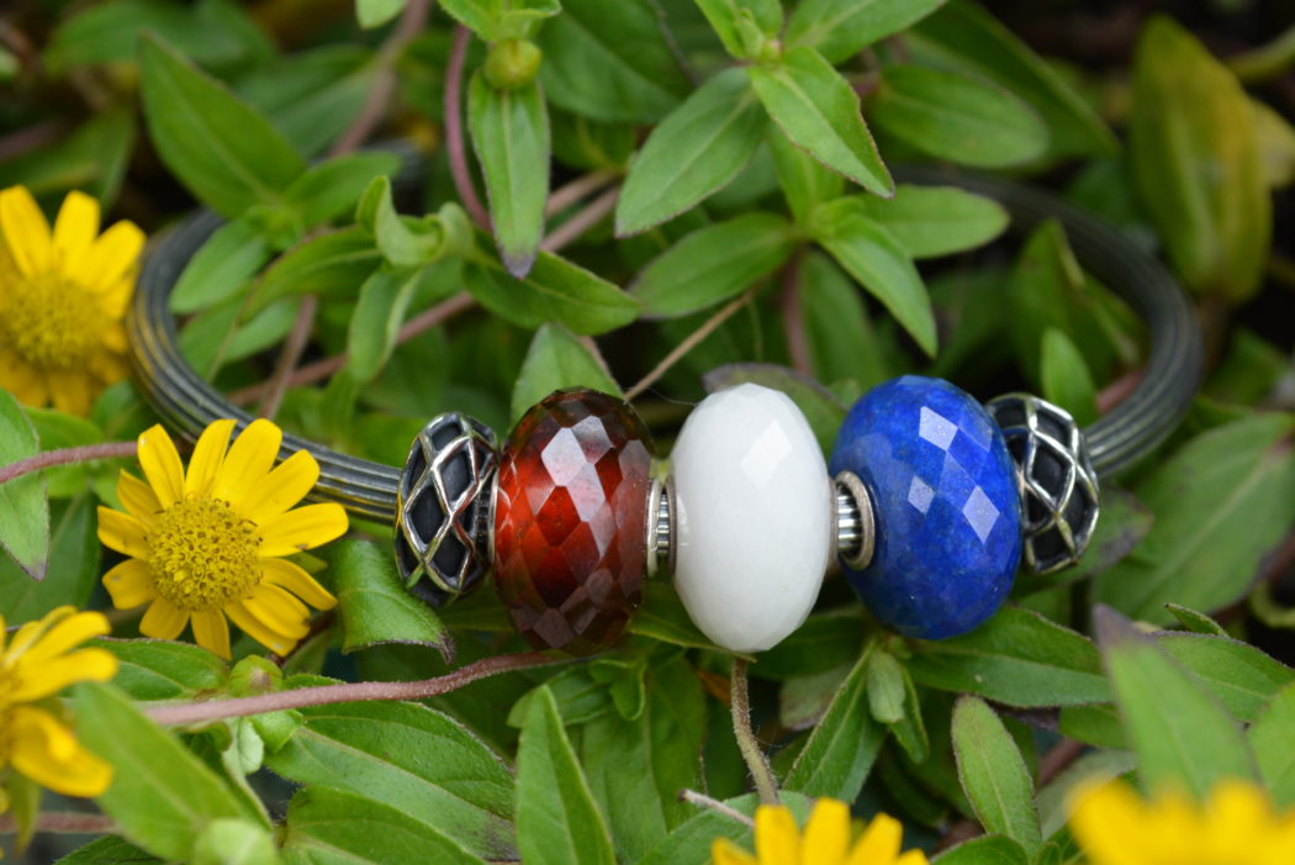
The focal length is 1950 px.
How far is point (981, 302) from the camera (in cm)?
14.2
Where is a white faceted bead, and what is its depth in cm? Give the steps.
Pixel: (749, 518)
Edges: (749, 384), (751, 650)
Size in pixels = sqrt((751 - 749)^2 + (650 - 384)^2) = 266 px
Actual size: about 1.4 cm
Depth = focal length * actual size / size in pixels = 1950 * 1.4 / 266 = 10.3 cm
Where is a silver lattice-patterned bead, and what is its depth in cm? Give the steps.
Pixel: (447, 507)
Edges: (434, 604), (458, 412)
Size in pixels = sqrt((458 - 434)^2 + (604 - 412)^2) = 193 px
Actual size: about 1.0 cm
Depth = focal length * actual size / size in pixels = 1950 * 1.0 / 193 = 10.1 cm
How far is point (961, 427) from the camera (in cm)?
10.4
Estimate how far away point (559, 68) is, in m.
0.123
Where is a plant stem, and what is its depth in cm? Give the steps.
Pixel: (350, 690)
Edges: (152, 717), (564, 659)
Size in pixels = sqrt((564 - 152)^2 + (717 - 659)^2) = 416 px
Actual size: about 2.2 cm
Depth = focal length * actual size / size in pixels = 1950 * 2.2 / 416 = 10.3 cm
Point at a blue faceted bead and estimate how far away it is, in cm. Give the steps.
Pixel: (931, 505)
Edges: (910, 375), (955, 634)
Size in pixels = sqrt((955 - 910)^2 + (634 - 375)^2) = 263 px
Actual size: about 1.4 cm
Depth = focal length * actual size / size in pixels = 1950 * 1.4 / 263 = 10.4 cm
